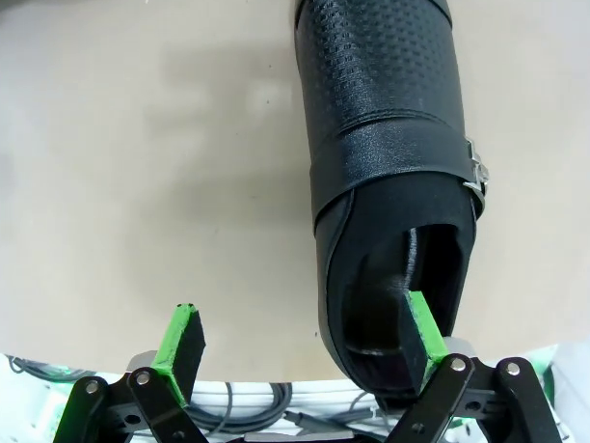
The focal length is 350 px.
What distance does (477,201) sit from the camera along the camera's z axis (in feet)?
0.434

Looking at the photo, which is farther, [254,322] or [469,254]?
[254,322]

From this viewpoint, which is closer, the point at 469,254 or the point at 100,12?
the point at 469,254

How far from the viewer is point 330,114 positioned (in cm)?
13.8

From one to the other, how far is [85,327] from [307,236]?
0.190m

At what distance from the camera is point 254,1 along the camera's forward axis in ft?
0.542

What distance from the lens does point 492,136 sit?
0.202m

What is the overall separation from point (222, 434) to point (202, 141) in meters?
0.472

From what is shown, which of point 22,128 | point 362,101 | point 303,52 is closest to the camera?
point 362,101

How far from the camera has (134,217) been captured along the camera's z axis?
0.206 meters

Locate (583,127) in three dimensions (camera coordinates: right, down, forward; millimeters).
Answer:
(228, -75, 202)

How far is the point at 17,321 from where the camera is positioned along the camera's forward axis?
230mm

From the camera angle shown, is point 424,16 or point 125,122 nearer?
point 424,16

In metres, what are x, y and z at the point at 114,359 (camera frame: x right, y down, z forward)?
(-0.150, 0.114, 0.248)

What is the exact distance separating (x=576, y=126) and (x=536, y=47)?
72 millimetres

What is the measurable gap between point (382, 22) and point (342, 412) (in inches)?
20.74

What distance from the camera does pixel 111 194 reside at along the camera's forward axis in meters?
0.199

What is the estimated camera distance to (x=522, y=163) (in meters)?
0.210

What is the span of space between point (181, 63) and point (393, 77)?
11.6 centimetres

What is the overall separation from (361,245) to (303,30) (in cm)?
10.5

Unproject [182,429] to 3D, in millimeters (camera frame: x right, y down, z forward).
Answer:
(-27, 51, 72)

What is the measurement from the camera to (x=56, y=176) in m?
0.191

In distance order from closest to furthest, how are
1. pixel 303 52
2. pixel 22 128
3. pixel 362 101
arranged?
1. pixel 362 101
2. pixel 303 52
3. pixel 22 128
